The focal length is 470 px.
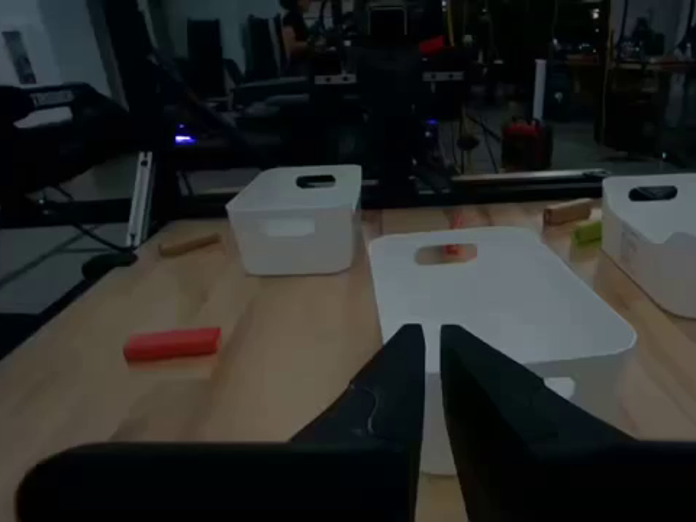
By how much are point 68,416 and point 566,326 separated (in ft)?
1.186

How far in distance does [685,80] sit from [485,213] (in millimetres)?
4543

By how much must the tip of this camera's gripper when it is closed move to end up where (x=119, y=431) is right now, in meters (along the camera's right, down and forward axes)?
(-0.176, 0.098, 0.226)

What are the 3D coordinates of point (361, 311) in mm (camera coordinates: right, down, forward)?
(14, 48, 453)

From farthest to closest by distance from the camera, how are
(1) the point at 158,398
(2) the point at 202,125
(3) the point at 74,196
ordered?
(3) the point at 74,196
(2) the point at 202,125
(1) the point at 158,398

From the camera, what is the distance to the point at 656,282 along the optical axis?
40.7 cm

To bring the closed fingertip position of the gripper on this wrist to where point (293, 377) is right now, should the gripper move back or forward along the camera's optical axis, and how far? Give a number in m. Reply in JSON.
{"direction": "forward", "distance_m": 0.261}

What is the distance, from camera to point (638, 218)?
0.519 m

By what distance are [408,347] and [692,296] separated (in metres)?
0.399

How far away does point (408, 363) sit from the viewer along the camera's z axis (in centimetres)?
8.3

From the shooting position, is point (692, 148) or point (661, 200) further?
point (692, 148)

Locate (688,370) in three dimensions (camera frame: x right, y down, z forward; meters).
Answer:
(0.253, 0.082, 0.326)

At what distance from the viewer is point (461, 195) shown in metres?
0.721

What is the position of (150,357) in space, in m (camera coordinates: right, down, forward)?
(-0.166, 0.081, 0.410)

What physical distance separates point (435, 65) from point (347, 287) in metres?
0.276

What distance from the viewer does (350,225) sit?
508mm

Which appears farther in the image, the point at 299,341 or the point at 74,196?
the point at 74,196

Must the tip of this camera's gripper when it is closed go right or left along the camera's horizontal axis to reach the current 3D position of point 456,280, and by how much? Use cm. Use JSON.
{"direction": "right", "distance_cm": 7.7}

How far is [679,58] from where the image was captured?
3.897 metres

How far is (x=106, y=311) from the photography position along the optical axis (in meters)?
0.501

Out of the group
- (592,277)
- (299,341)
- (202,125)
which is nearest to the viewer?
(299,341)

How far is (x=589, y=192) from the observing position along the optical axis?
711mm

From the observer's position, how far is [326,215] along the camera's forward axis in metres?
0.499

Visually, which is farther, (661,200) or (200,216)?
(200,216)

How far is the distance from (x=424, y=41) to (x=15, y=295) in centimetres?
54.8

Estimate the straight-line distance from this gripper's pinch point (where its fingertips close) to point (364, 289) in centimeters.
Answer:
38.6

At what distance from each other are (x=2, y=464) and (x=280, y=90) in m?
0.898
